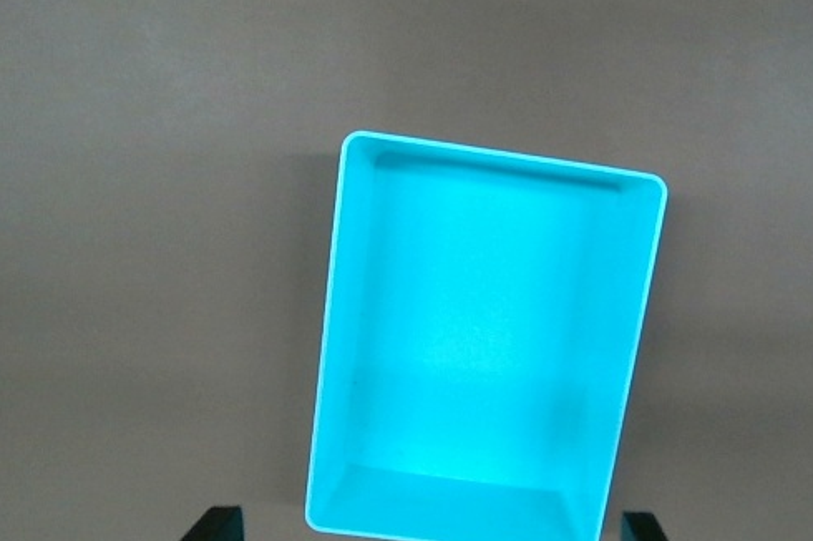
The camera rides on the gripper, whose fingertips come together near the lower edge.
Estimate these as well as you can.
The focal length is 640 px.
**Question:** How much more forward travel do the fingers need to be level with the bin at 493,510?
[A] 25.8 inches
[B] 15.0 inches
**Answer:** B

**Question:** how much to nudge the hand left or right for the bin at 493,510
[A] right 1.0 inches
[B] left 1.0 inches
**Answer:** A

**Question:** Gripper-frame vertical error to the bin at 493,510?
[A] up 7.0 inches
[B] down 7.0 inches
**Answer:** B

